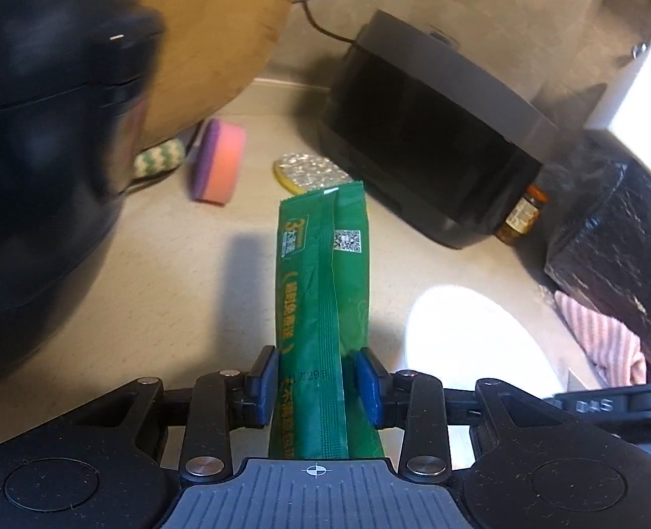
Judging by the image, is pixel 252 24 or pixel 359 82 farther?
pixel 359 82

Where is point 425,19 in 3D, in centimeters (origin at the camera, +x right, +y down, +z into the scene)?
(21.1, -51.0, 63.6)

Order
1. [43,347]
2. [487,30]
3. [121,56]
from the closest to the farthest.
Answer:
[121,56] → [43,347] → [487,30]

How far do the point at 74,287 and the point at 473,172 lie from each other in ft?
1.377

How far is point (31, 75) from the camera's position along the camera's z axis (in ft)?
0.227

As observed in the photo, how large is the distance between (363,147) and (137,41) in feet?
1.295

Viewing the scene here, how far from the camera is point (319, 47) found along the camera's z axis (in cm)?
55.2

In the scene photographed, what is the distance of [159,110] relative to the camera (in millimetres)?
285

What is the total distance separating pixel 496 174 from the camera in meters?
0.414

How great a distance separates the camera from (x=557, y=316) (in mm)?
499

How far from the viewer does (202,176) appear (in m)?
0.304

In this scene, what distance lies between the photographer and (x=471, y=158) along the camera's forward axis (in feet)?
1.340

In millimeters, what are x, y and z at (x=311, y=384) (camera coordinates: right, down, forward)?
(-5, 42, 127)

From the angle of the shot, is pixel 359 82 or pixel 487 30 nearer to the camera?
pixel 359 82

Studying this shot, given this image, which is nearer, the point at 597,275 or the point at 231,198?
the point at 231,198

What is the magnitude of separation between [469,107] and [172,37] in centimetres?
32.2

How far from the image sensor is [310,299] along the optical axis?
14.6 centimetres

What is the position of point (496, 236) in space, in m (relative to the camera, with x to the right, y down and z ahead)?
(0.306, -0.051, 0.614)

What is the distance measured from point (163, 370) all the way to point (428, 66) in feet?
1.370

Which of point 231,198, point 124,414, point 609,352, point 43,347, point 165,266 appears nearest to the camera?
point 124,414

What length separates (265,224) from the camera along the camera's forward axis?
34.3 centimetres

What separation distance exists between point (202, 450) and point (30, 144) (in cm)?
9.8

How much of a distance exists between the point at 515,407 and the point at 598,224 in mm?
534
